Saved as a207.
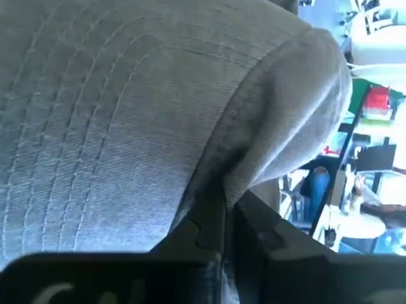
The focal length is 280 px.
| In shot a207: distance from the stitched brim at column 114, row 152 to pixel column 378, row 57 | 523.5 cm. |
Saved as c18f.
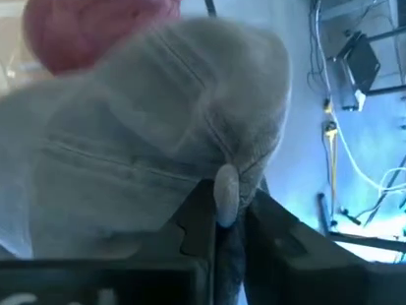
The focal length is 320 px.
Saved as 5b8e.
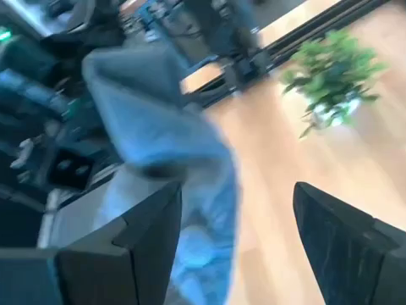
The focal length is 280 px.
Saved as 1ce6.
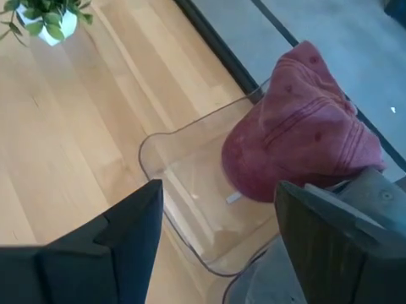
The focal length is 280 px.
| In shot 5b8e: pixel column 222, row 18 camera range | 58.9 cm. |
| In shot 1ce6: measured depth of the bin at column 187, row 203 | 39.0 cm. |
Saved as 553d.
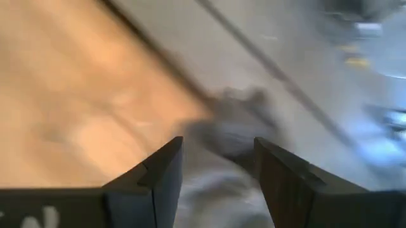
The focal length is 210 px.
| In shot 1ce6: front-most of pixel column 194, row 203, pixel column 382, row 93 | Pixel column 194, row 203. |
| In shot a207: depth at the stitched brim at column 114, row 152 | 11.2 cm. |
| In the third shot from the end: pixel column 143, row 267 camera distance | 6.4 cm. |
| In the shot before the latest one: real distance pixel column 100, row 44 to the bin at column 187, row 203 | 31.4 cm. |
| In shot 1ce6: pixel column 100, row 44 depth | 47.1 cm. |
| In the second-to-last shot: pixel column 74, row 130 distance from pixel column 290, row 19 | 214.9 cm. |
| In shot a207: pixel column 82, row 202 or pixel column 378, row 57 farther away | Pixel column 378, row 57. |
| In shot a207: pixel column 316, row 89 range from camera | 11.2 cm. |
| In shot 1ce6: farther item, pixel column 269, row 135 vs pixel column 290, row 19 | Pixel column 290, row 19. |
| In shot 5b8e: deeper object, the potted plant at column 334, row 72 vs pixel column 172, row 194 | The potted plant at column 334, row 72. |
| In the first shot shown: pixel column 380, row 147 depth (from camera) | 223.8 cm. |
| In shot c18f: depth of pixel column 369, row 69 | 318.7 cm. |
